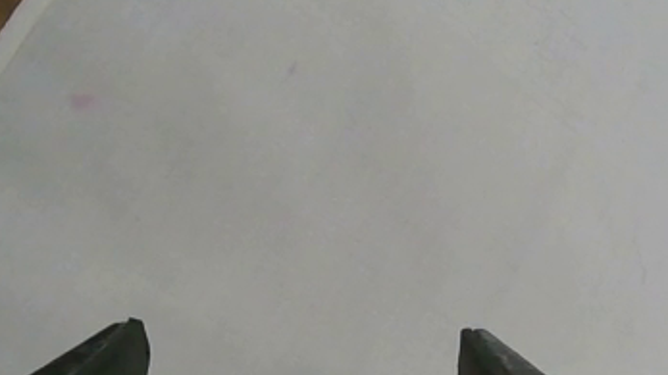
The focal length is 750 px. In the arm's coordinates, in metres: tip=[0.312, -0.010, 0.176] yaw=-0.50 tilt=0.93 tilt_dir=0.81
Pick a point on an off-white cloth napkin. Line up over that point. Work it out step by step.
Off-white cloth napkin: pixel (545, 49)
Going straight down, the gripper lands at: (181, 296)
Error right in the image ≈ 0.171 m
Error up in the image ≈ 0.116 m
Image right, in the arm's axes = (cos(yaw), sin(yaw)) = (cos(-0.50), sin(-0.50)) = (0.878, -0.479)
Image up, in the arm's axes = (-sin(yaw), cos(yaw)) = (0.479, 0.878)
Move = error right × image right + error up × image up = 0.171 × (0.878, -0.479) + 0.116 × (0.479, 0.878) = (0.206, 0.020) m
New position = tip + move = (0.312, -0.010) + (0.206, 0.020) = (0.518, 0.010) m
Distance to move = √(0.206² + 0.020²) = 0.207 m
Lined up before moving (within 0.02 m)? 0.207 ≥ 0.02, so no
